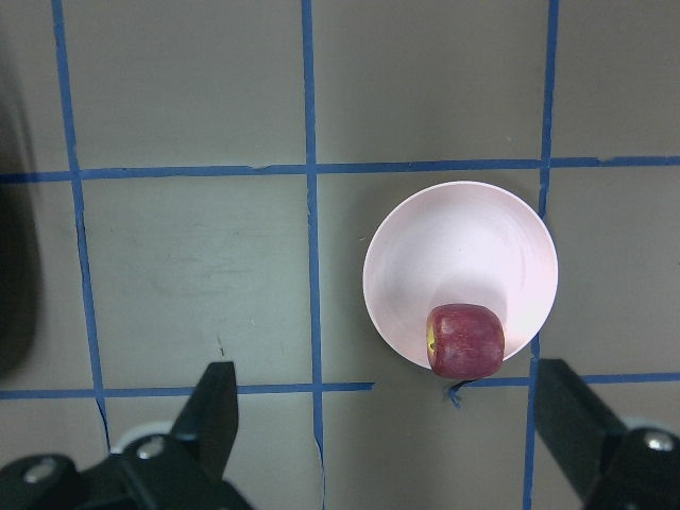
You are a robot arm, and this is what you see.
Operator: Depth to the spot at pixel x=616, y=486, please. A rough figure will do.
Robot: 8cm.
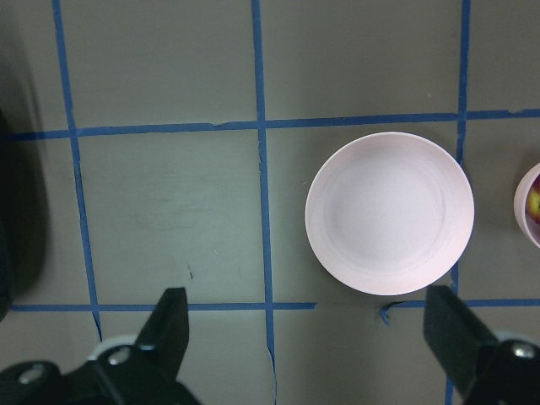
Operator: Depth to the spot at pixel x=98, y=392, please. A rough figure will do.
Robot: 9cm.
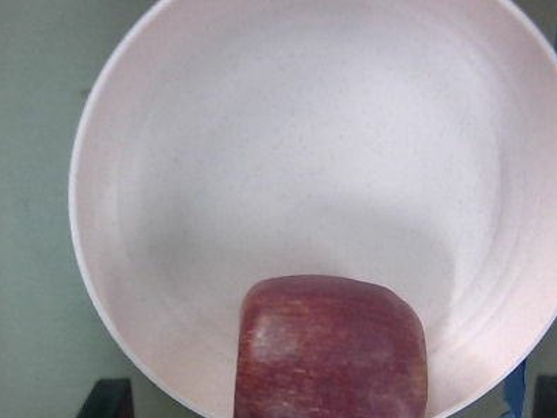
Operator: Depth to the spot at pixel x=50, y=7, please. A rough figure will do.
Robot: 26cm.
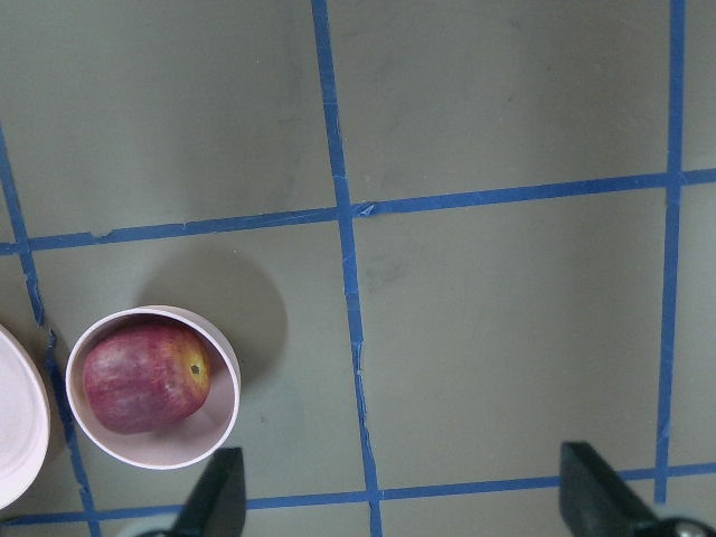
Operator: Depth to the spot at pixel x=91, y=138, please. A rough figure will do.
Robot: 36cm.
